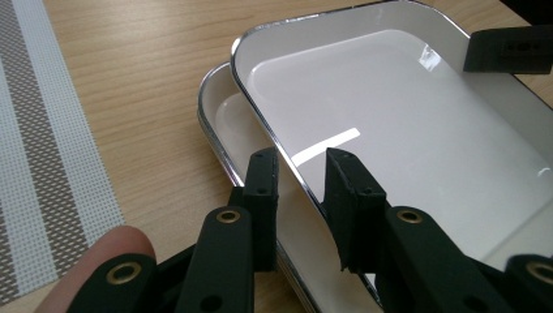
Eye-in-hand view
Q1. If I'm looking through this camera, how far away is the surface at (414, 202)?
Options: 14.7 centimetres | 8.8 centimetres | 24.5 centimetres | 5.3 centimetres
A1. 14.7 centimetres

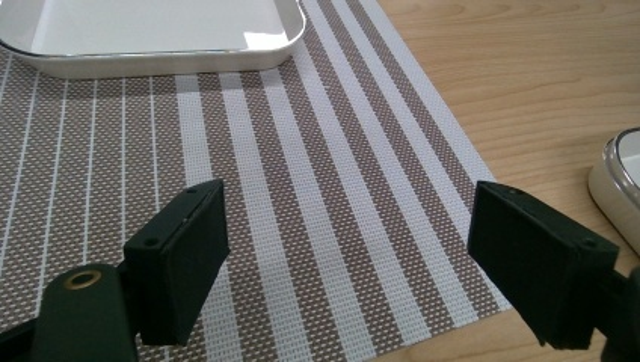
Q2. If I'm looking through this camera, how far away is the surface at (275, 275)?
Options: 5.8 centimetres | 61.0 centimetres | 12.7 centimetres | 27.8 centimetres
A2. 12.7 centimetres

